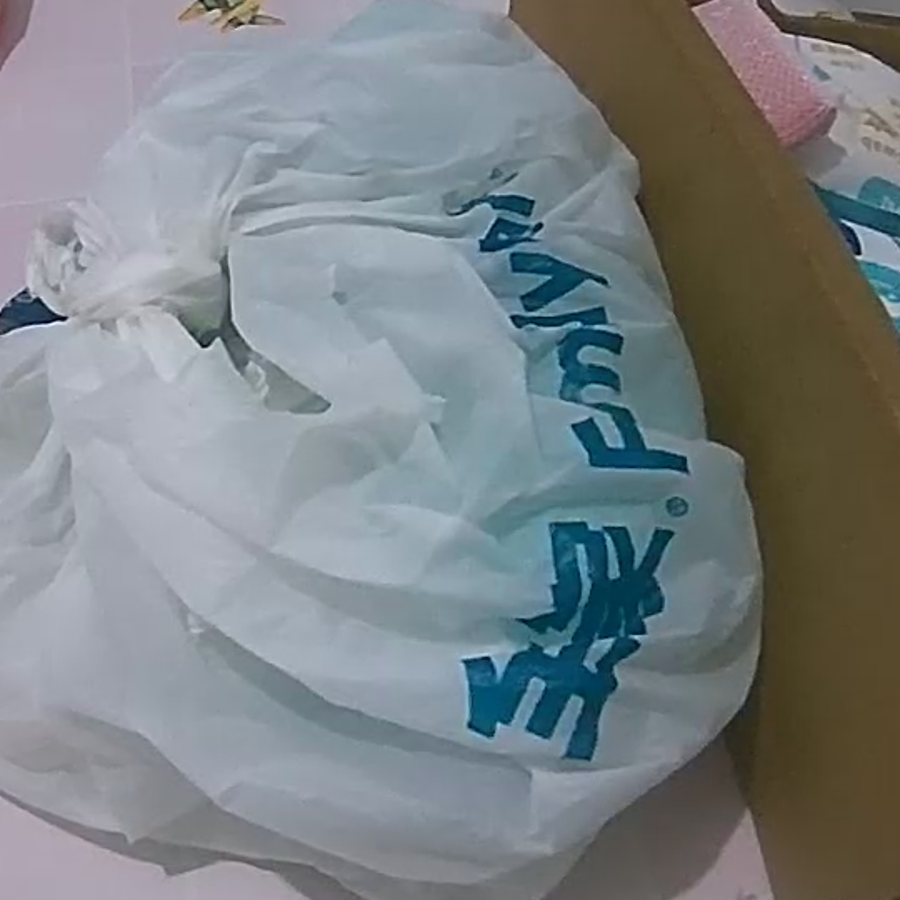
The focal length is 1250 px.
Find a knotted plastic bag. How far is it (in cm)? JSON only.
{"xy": [360, 475], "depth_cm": 22.3}
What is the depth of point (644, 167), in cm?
31.3
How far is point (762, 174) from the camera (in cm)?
24.9
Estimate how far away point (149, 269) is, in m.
0.26
